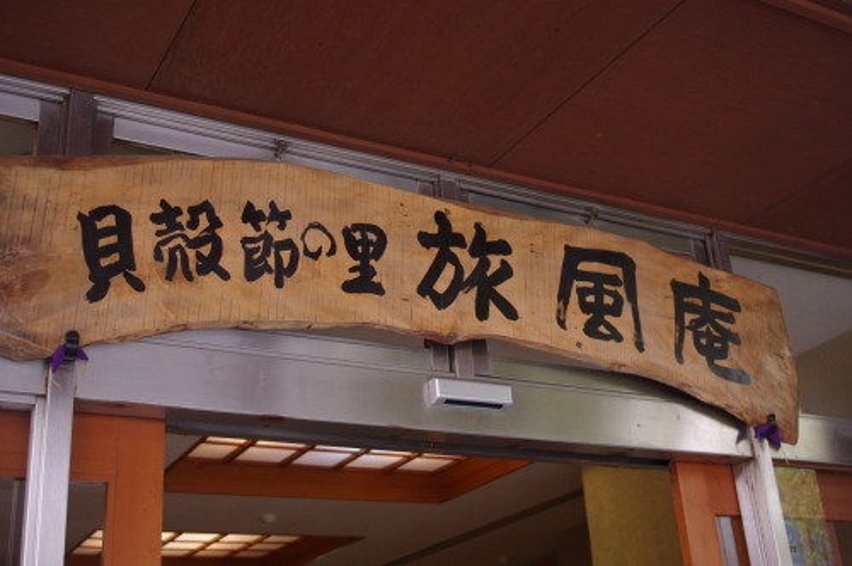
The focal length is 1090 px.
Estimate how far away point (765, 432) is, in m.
3.108
